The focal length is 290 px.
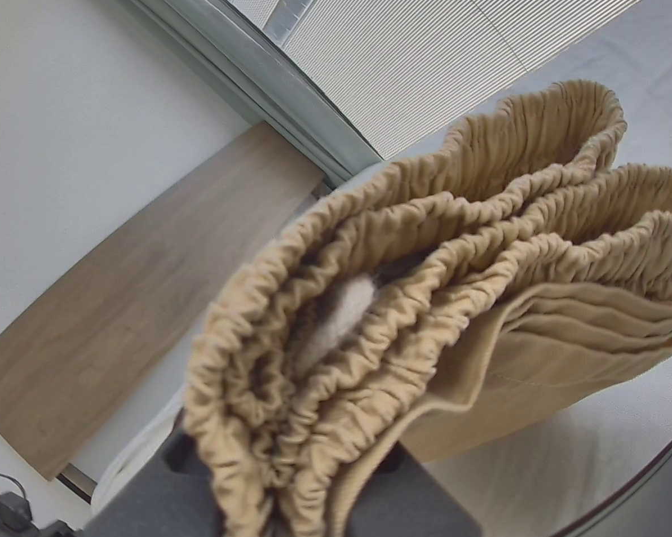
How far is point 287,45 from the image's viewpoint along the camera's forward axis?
98.2 centimetres

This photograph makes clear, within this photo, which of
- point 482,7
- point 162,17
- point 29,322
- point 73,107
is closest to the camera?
point 29,322

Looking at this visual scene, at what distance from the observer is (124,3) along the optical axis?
2.738 feet

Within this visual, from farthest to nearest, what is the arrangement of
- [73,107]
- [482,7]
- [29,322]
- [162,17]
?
[162,17] → [73,107] → [482,7] → [29,322]

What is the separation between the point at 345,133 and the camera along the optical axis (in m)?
1.085

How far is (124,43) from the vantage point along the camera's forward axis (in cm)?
85.6

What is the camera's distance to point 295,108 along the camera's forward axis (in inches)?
40.69

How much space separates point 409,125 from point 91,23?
1.561 m

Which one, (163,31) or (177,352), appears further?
(163,31)

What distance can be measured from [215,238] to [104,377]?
563 mm

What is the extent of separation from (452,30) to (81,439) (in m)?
1.642

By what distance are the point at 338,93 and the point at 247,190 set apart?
549 mm

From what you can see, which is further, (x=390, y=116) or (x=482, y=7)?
(x=390, y=116)

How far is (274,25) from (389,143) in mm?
700

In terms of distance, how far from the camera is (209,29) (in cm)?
85.1

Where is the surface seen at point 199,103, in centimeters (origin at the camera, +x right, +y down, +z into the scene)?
(-59.7, -72.6, 106.7)

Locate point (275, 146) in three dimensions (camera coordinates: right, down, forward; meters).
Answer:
(-0.254, -0.523, 1.171)

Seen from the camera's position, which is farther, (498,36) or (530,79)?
(498,36)

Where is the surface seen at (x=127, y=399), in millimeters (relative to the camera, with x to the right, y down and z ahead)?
(-565, 401, 683)

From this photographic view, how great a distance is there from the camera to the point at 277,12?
87.8 cm

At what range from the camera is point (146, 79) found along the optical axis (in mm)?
916

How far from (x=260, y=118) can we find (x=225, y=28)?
421 millimetres

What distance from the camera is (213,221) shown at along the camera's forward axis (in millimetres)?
948
